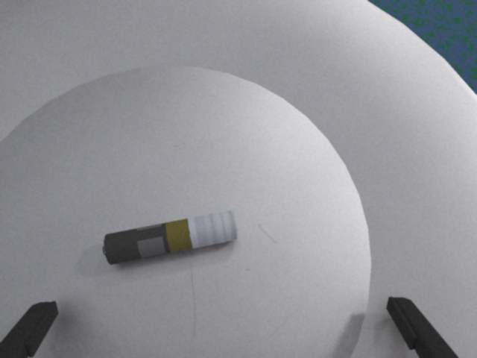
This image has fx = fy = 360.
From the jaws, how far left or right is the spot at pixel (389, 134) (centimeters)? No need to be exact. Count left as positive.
-7
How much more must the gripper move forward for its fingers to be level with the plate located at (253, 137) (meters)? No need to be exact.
0.05
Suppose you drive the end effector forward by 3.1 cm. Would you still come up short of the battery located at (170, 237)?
No.
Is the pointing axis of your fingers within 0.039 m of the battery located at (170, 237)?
Yes.
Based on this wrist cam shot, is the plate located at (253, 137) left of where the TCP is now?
No.
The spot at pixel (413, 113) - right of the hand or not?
Yes.
